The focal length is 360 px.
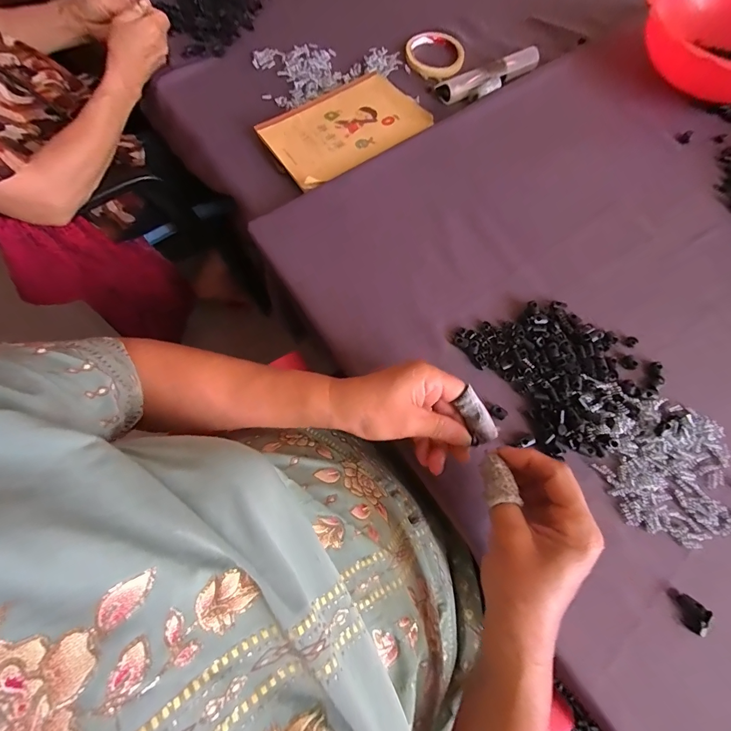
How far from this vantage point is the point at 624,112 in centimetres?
50.2

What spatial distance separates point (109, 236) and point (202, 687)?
713 millimetres

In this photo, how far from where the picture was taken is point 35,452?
0.17 metres

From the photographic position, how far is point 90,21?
1.900 feet

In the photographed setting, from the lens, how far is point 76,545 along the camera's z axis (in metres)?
0.16

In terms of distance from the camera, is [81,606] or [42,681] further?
[81,606]

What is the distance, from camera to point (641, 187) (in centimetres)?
45.6

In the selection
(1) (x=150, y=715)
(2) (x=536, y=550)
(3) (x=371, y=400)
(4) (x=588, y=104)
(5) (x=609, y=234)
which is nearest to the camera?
(1) (x=150, y=715)

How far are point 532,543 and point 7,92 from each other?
0.83m

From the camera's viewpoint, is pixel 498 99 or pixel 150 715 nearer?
pixel 150 715

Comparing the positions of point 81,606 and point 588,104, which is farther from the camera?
point 588,104

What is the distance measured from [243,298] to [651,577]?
932 mm

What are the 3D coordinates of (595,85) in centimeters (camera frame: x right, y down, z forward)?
(33.1, -40.3, 51.4)

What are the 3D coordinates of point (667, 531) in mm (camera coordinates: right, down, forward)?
(266, 146, 315)

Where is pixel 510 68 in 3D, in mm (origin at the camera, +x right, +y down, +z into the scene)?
(218, -448, 539)

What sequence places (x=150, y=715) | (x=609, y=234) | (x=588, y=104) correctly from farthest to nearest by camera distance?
(x=588, y=104), (x=609, y=234), (x=150, y=715)

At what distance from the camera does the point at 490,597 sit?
239 millimetres

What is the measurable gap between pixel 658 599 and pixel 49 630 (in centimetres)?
41.7

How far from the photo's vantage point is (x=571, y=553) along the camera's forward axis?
0.22 m

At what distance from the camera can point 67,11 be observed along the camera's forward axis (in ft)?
1.89

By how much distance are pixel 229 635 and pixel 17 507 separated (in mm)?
114

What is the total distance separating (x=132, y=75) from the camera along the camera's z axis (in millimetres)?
509

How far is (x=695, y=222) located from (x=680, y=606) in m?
0.42
